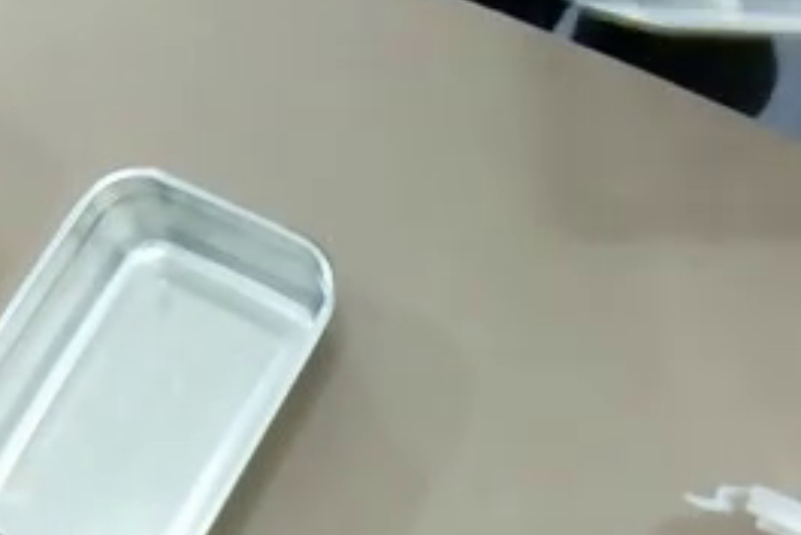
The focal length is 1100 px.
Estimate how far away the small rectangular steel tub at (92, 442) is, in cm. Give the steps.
Physical size: about 12.6 cm
Edge pixels: (2, 318), (245, 459)
Size in the image = sqrt((245 - 2)^2 + (459 - 318)^2) = 281 px
Distance = focal length * physical size / size in the image = 1100 * 12.6 / 281 = 49.3 cm
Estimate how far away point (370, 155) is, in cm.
54.9
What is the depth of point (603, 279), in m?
0.523
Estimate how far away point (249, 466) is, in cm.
49.0
